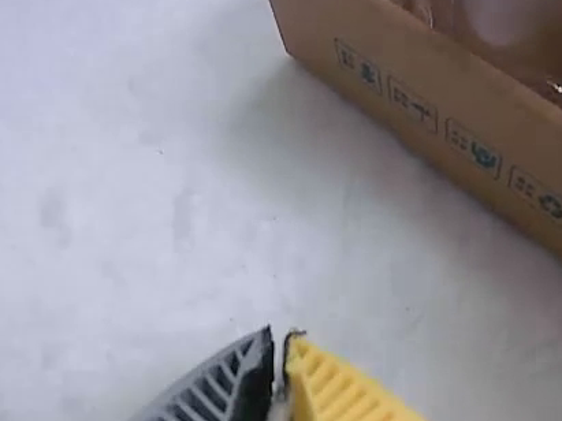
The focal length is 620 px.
[request] ok so the surface at (249, 49) and the surface at (558, 268), which one is further away from the camera in this shot
Use a full sentence.
[reply] Depth comparison of the surface at (249, 49) and the surface at (558, 268): the farther is the surface at (249, 49).
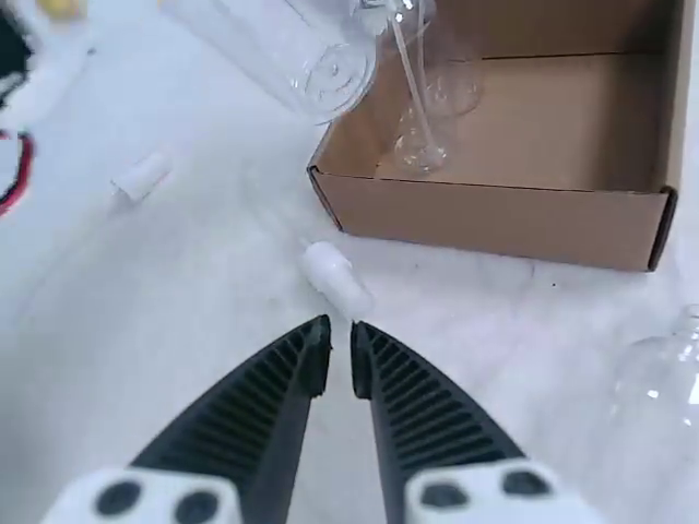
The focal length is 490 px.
[request] ok so the surface at (599, 96) and the surface at (34, 262), which one is further away from the camera in this shot
Use a full sentence.
[reply] Depth comparison of the surface at (599, 96) and the surface at (34, 262): the farther is the surface at (34, 262).
